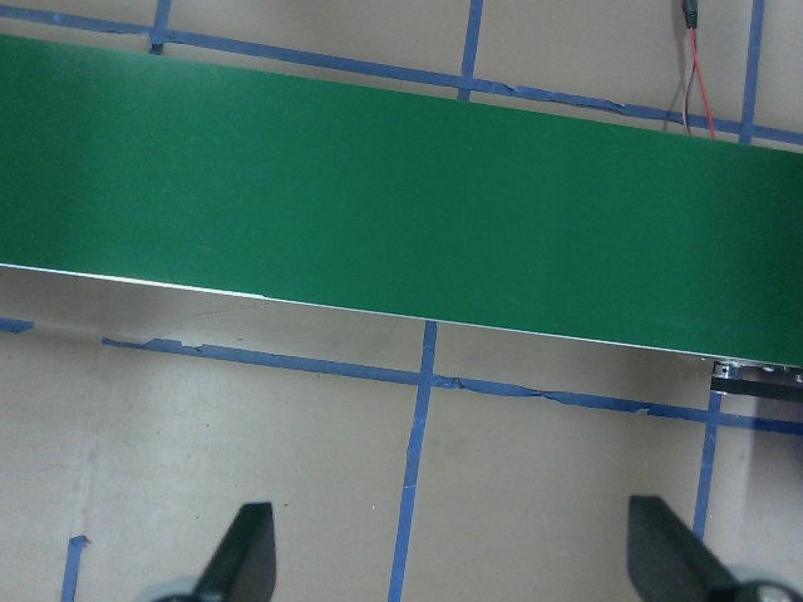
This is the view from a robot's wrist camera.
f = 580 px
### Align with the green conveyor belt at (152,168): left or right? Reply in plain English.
Left, that's it.

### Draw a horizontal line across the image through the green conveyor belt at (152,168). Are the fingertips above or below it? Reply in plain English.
In the image, the fingertips are below the green conveyor belt at (152,168).

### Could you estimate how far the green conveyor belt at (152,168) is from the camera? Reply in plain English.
The camera is 38.5 centimeters from the green conveyor belt at (152,168).

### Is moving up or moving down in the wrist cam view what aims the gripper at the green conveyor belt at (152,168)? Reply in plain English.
Up from the camera's view.

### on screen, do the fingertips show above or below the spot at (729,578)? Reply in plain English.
The fingertips appear above the spot at (729,578) in the image.

